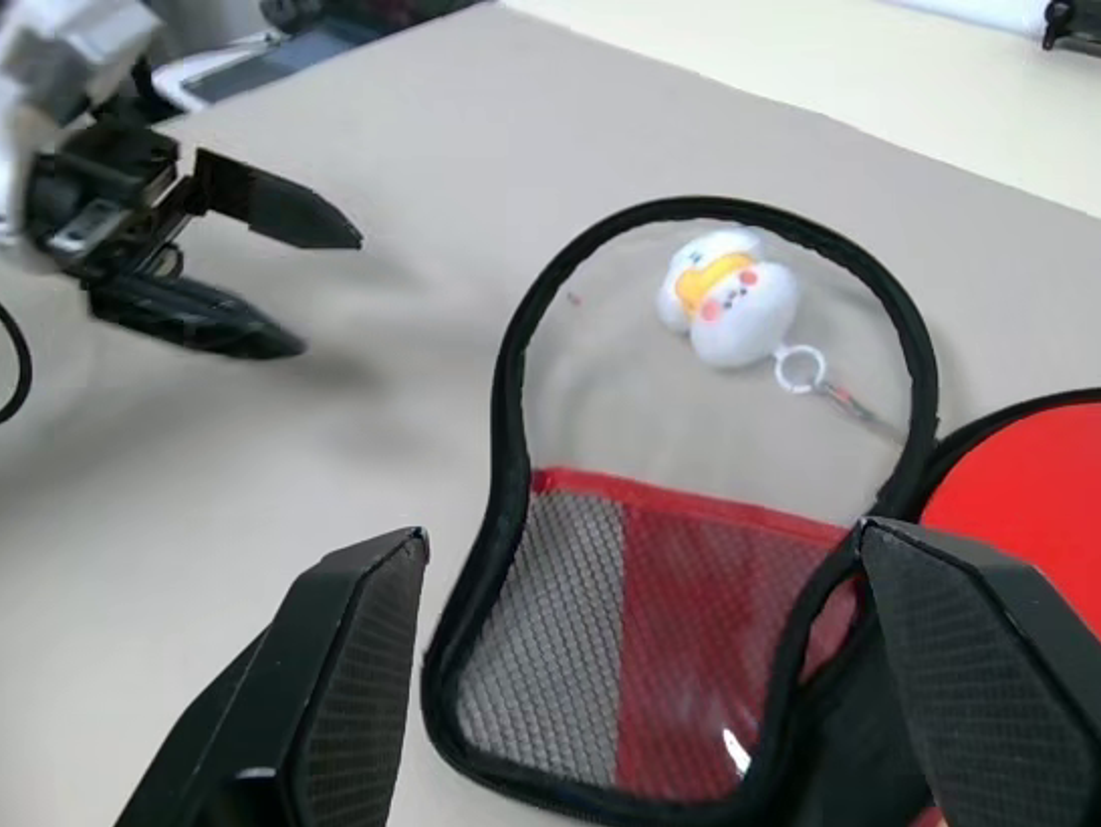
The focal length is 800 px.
Q: Estimate the white plush charm's real width, not how big it looks in the image. Reply in plain English.
A: Just about 60 mm.
Q: Estimate the camera's range to the white plush charm. Reply in plain English.
A: About 342 mm.
